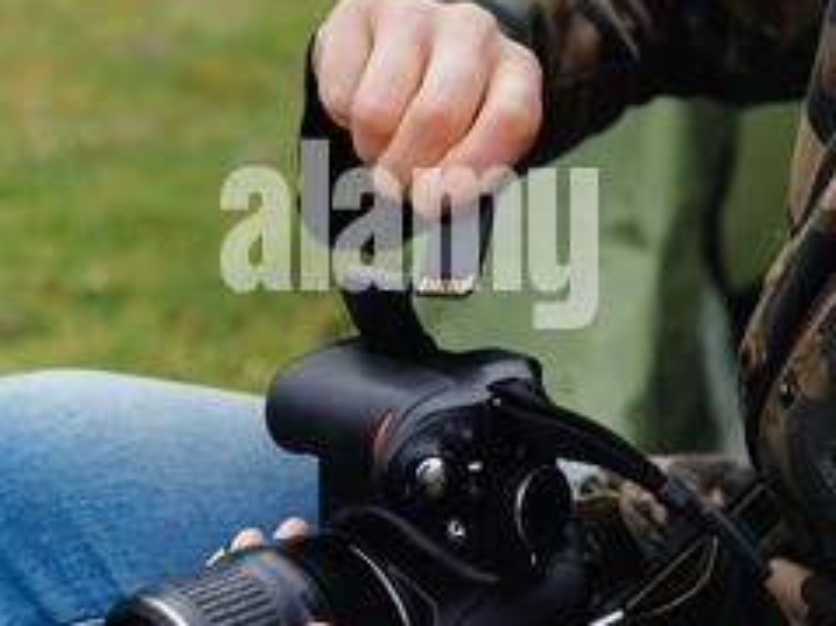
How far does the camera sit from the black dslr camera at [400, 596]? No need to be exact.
approximately 37 in
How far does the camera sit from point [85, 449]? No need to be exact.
approximately 43 in
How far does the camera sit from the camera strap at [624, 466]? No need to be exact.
approximately 38 in
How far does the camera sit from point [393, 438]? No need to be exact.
approximately 37 in
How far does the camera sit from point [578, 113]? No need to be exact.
approximately 46 in
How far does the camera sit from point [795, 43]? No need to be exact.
approximately 47 in
